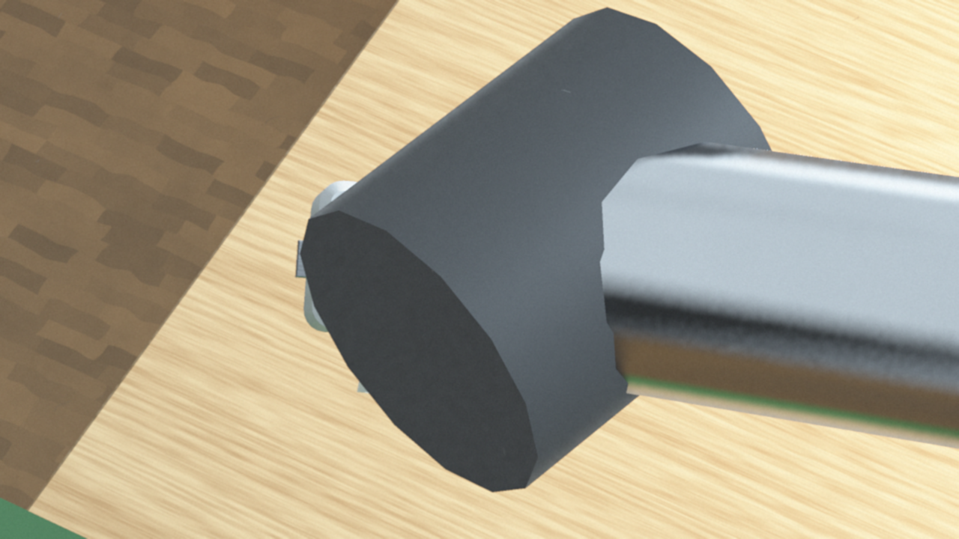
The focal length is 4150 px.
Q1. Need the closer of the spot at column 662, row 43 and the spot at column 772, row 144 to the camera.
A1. spot at column 662, row 43

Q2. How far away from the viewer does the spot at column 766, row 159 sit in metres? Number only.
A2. 1.24

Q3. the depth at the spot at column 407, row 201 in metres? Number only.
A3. 1.24

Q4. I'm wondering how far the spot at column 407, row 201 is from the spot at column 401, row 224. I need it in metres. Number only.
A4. 0.01

